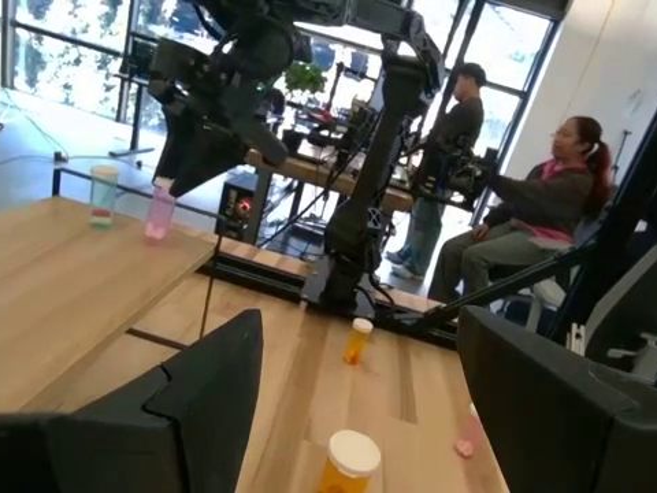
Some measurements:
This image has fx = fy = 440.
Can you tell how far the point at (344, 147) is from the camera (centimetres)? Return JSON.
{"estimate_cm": 211.9}
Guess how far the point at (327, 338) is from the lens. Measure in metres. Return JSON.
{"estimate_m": 0.673}
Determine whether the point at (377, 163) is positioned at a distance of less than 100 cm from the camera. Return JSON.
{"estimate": true}
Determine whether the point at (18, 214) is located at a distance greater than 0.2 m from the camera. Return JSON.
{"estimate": true}
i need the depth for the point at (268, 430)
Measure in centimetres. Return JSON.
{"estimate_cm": 46.4}
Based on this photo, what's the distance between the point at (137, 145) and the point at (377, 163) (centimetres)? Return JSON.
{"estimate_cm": 404.2}
